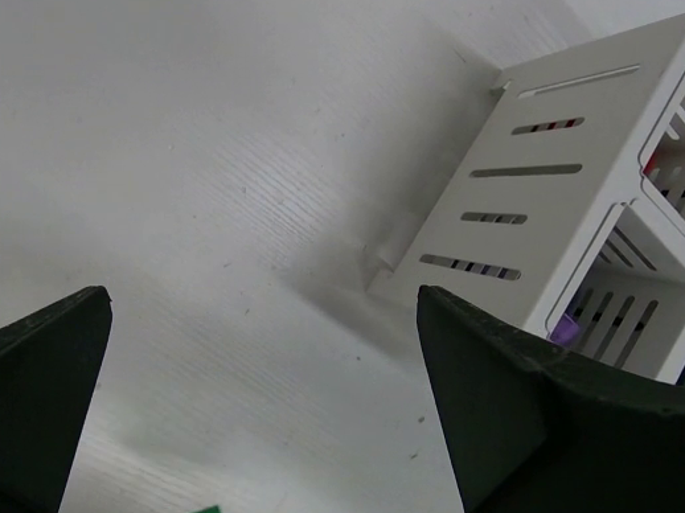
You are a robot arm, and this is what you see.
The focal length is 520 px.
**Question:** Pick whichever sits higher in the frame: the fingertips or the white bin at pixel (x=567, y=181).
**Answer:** the white bin at pixel (x=567, y=181)

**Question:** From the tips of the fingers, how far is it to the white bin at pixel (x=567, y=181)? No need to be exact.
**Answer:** 18 centimeters

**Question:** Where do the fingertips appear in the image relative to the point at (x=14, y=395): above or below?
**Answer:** above

